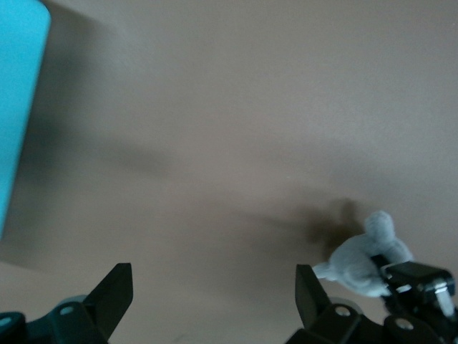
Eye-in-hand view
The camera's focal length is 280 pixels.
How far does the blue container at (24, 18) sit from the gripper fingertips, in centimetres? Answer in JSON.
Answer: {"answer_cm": 33.8}
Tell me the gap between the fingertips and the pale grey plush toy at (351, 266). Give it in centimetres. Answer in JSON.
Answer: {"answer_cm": 23.4}
